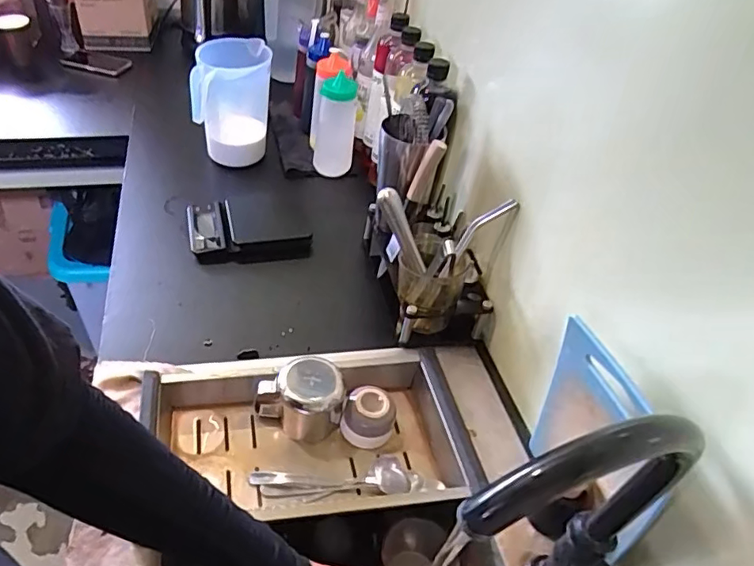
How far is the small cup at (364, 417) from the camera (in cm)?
68.2
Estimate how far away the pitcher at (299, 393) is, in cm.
68.7
